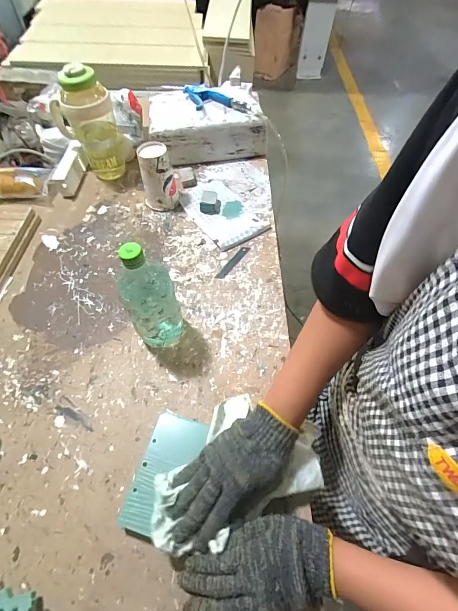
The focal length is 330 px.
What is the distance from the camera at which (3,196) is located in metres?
0.82

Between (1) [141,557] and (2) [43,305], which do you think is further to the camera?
(2) [43,305]

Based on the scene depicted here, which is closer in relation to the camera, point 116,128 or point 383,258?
point 383,258

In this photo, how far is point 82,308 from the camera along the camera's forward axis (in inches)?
25.05

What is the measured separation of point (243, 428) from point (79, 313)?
1.290ft

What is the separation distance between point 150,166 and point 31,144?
403mm

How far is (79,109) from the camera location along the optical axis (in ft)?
2.44

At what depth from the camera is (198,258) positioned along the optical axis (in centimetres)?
69.7

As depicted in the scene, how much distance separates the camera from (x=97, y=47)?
1.59 m

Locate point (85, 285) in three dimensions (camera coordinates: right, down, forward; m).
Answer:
(-0.293, -0.041, 0.672)

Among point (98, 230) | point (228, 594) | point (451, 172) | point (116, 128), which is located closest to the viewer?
point (451, 172)

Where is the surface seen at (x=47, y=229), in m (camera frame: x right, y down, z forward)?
(-0.426, -0.179, 0.775)

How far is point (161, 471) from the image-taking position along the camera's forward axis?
1.479ft

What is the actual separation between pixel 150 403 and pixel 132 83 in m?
1.66

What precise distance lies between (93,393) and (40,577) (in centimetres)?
23.3

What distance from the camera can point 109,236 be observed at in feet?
2.47

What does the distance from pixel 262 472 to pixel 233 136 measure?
30.46 inches

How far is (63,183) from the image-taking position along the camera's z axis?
0.81 metres

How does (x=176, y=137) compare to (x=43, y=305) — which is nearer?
(x=43, y=305)

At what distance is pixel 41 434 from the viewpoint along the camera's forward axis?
50.7 centimetres

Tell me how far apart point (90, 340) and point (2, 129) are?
27.45 inches

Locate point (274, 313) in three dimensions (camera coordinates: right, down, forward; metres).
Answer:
(0.082, 0.015, 0.603)

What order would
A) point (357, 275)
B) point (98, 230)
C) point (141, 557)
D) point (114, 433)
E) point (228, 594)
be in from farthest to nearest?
point (98, 230), point (114, 433), point (141, 557), point (228, 594), point (357, 275)
